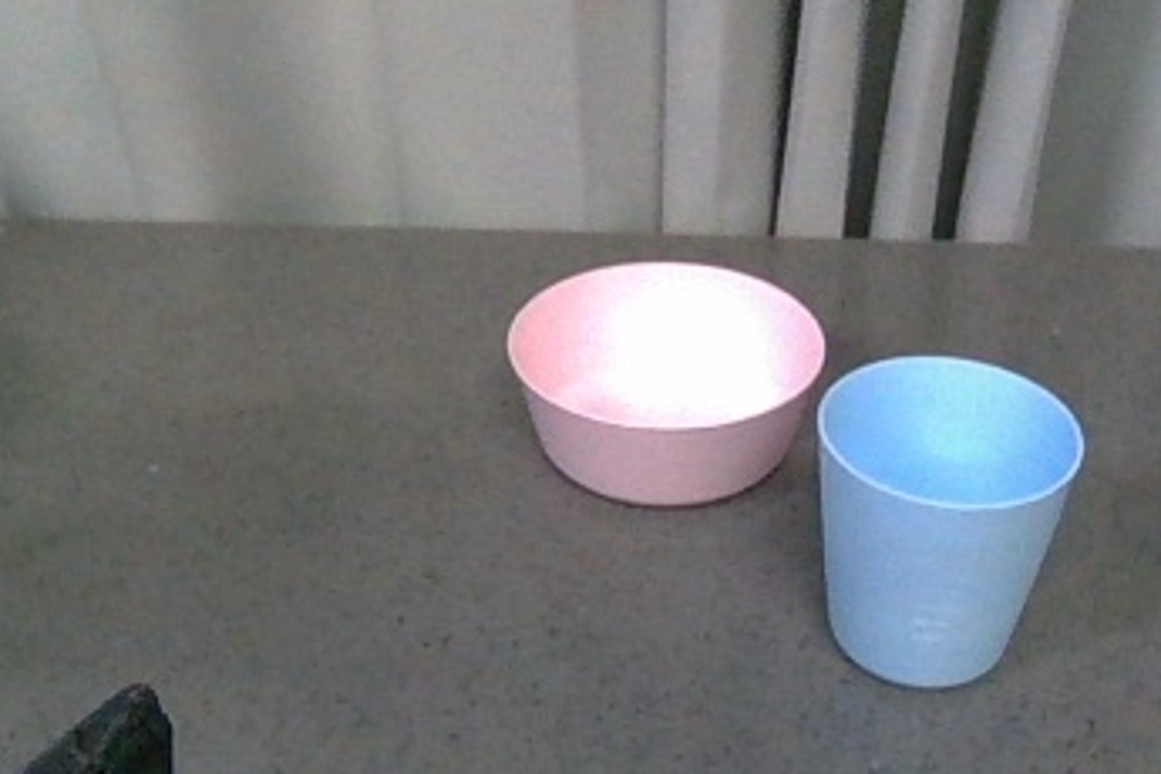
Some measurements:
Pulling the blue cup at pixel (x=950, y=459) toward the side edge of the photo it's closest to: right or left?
Right.
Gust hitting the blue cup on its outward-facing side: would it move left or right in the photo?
Left.
